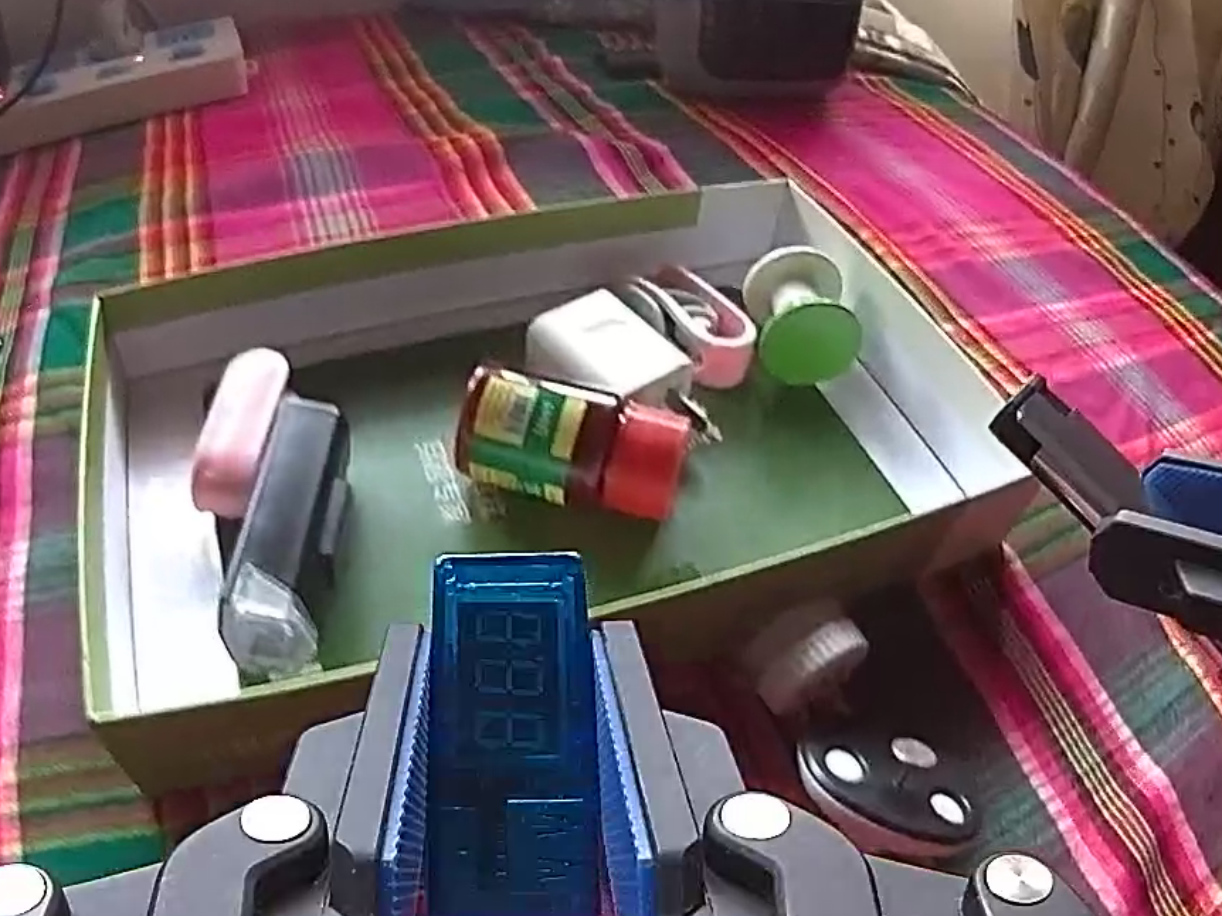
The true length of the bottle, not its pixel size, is 2.2in.
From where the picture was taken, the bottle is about 8.4in away.
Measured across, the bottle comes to 1.2in.
